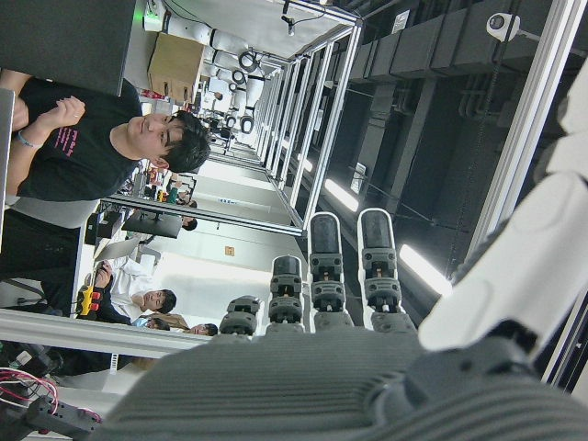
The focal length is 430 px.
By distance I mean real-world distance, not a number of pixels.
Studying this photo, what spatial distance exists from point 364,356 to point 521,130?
648 millimetres

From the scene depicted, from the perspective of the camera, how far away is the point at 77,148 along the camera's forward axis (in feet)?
4.13

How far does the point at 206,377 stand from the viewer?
0.15 meters

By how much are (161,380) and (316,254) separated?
0.12 m

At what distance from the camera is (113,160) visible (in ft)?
4.36

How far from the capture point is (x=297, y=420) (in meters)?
0.13

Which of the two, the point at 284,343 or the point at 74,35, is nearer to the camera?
the point at 284,343

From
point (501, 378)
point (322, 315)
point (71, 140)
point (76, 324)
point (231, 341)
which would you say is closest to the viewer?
point (501, 378)

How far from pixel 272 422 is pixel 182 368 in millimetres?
41

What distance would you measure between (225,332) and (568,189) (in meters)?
0.17

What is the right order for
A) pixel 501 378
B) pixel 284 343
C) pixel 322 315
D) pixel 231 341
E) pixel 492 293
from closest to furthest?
pixel 501 378 → pixel 492 293 → pixel 284 343 → pixel 231 341 → pixel 322 315

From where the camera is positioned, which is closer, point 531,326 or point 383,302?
point 531,326

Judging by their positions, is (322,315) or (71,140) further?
(71,140)

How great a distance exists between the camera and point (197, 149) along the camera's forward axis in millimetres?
1347

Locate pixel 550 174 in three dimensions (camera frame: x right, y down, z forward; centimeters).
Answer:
(9.0, -1.7, 15.0)

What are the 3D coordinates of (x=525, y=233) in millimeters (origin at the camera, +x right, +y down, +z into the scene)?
(79, 4, 146)

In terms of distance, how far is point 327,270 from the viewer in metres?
0.24

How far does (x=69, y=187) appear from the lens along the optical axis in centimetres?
126.2

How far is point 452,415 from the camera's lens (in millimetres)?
119

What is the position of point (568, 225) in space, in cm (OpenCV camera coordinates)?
(8.8, 0.1, 13.7)

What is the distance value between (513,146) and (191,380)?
0.69 metres

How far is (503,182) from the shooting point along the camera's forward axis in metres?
0.70

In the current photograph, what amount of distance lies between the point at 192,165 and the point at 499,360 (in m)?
1.33
